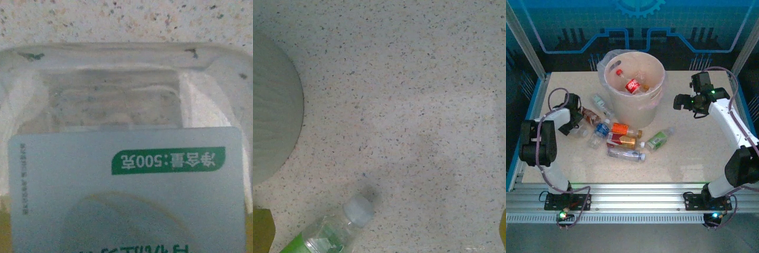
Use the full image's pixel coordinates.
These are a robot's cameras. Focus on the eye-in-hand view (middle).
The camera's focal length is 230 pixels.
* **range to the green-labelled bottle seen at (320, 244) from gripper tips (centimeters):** 17.1
